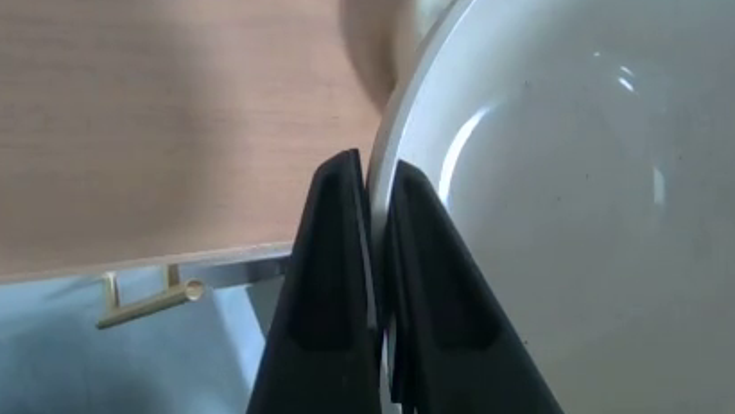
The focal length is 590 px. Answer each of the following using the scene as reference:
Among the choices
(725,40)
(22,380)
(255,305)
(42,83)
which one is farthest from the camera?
(255,305)

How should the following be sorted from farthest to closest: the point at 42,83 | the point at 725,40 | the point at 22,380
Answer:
the point at 22,380 > the point at 42,83 > the point at 725,40

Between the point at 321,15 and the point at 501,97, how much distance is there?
182mm

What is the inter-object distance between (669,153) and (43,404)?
909 mm

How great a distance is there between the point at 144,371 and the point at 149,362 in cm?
1.6

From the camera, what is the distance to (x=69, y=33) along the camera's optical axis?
20.2 cm

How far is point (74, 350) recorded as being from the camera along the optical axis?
2.812ft

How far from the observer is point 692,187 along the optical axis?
0.539ft

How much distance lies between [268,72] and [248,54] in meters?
0.01

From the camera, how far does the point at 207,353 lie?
40.14 inches

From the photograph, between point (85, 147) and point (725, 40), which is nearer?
point (725, 40)

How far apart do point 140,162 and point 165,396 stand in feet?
2.80

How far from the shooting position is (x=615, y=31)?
14.8cm

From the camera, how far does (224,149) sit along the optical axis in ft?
0.77

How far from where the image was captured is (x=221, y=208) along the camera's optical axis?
0.23 meters

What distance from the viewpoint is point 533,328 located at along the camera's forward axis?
162mm

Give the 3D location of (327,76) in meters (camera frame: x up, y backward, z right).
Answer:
(0.066, -0.294, -0.021)

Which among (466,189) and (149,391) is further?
(149,391)

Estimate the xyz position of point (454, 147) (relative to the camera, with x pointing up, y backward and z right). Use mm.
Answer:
(15, -151, 22)

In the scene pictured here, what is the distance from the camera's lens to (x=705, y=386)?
0.16m

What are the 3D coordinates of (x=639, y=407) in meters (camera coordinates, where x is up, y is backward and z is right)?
(-0.053, -0.159, 0.072)

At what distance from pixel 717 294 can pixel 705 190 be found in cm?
2.8

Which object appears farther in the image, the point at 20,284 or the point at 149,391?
the point at 149,391
